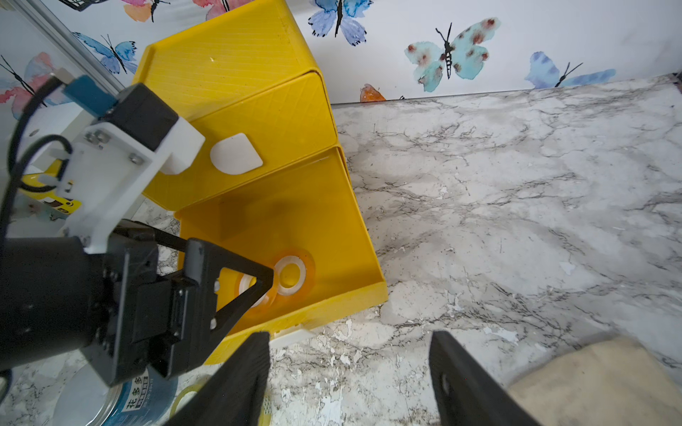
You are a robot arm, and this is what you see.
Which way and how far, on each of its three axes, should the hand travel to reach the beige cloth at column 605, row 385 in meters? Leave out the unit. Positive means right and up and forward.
(0.238, -0.142, 0.068)
